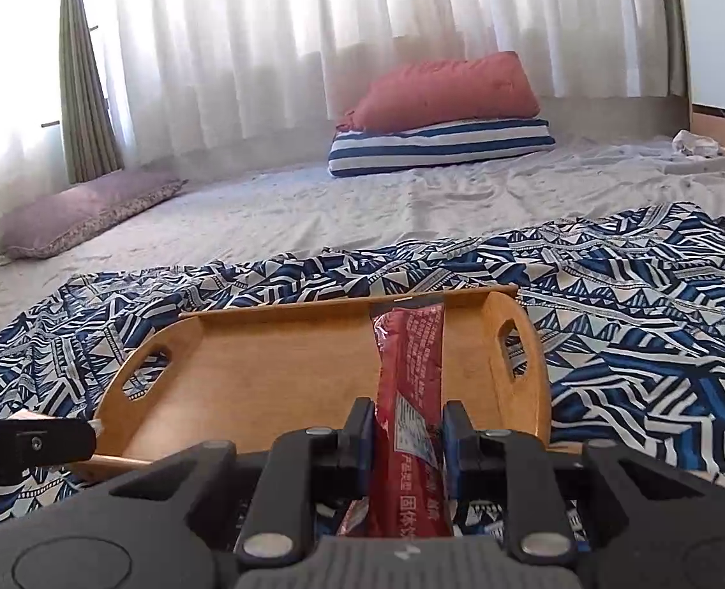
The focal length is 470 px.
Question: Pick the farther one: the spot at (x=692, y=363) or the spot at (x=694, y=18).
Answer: The spot at (x=694, y=18).

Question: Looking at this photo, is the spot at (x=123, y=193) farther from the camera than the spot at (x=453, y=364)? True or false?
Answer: True.

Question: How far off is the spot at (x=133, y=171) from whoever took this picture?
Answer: 5 feet.

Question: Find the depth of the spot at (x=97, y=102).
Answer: 5 feet.

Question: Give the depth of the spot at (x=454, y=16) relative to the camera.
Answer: 5 feet.

